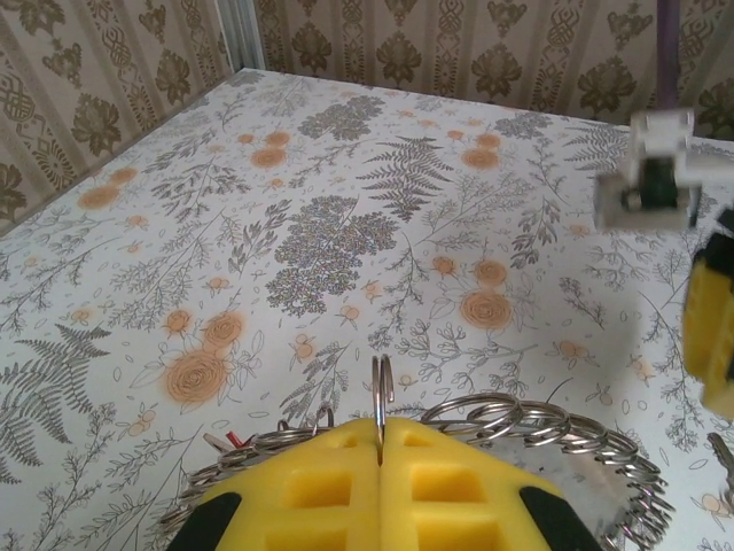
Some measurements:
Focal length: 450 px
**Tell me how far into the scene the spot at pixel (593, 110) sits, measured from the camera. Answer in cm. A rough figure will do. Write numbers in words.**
fifty-nine centimetres

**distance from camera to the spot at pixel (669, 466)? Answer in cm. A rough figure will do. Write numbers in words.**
twenty-six centimetres

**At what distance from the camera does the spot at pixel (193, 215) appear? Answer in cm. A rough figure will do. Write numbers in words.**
forty-four centimetres

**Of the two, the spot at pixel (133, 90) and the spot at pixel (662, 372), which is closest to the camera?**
the spot at pixel (662, 372)

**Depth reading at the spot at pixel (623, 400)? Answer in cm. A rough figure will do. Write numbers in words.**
twenty-nine centimetres

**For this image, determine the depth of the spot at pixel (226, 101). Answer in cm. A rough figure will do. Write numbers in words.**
sixty-one centimetres

